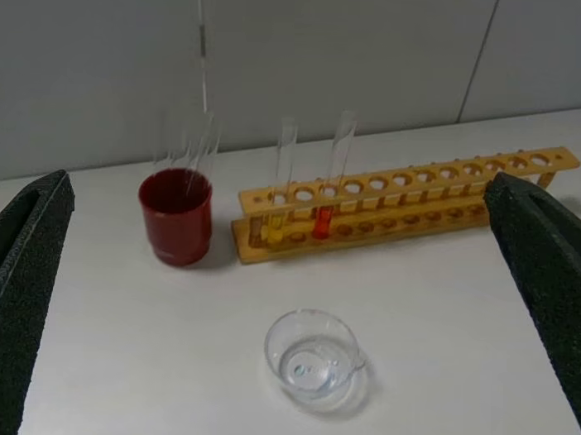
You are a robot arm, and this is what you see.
The cup located at (177,188) width?
The real-world width of the cup located at (177,188) is close to 7.2 cm.
How long is the cup located at (177,188), as best you can tell?
Lengthwise, the cup located at (177,188) comes in at around 11.2 cm.
Range to the cup located at (177,188)?
The scene depth at the cup located at (177,188) is 62.1 cm.
